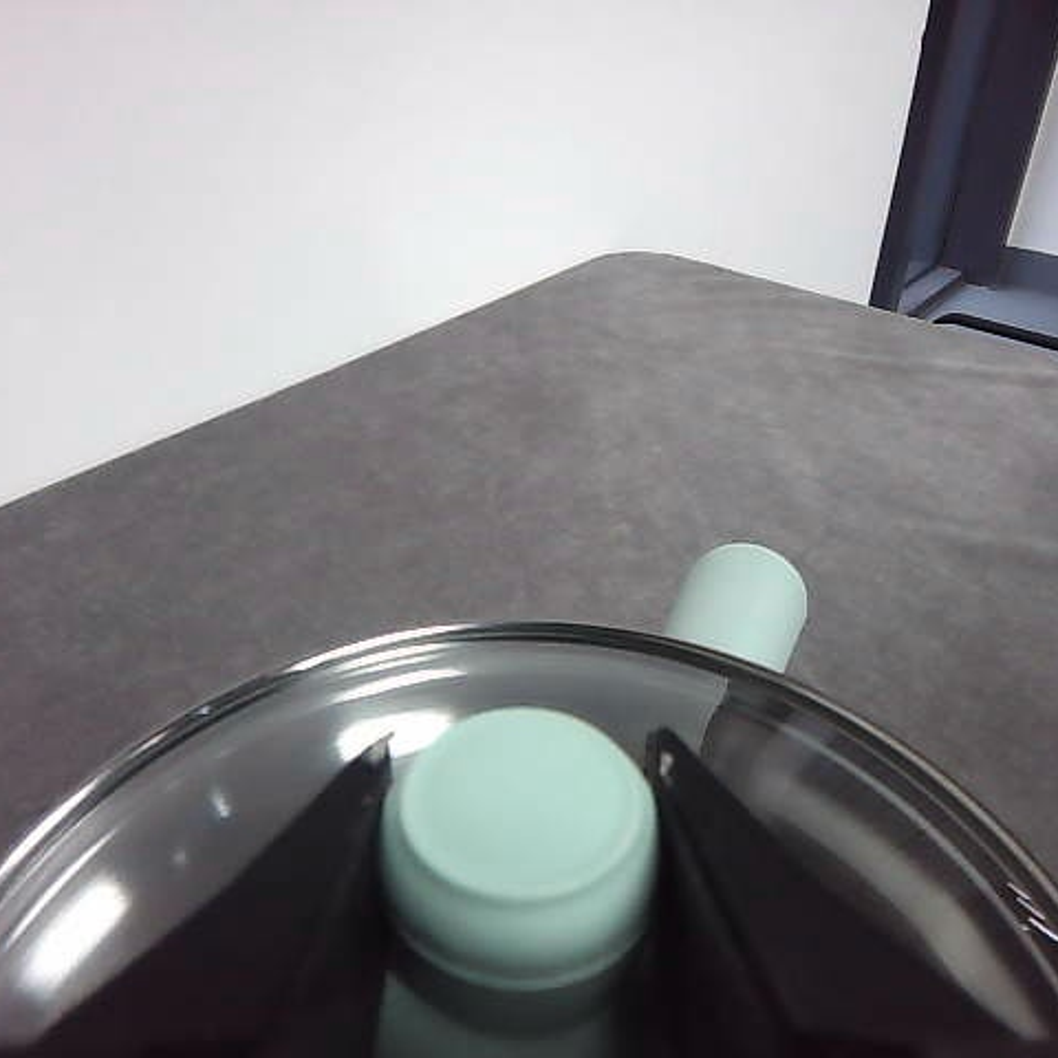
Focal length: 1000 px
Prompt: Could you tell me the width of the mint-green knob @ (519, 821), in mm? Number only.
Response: 28

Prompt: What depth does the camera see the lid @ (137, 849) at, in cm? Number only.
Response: 15.5

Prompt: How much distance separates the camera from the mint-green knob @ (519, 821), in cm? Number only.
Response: 10.4

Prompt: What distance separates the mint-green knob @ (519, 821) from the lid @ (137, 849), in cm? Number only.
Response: 8.0

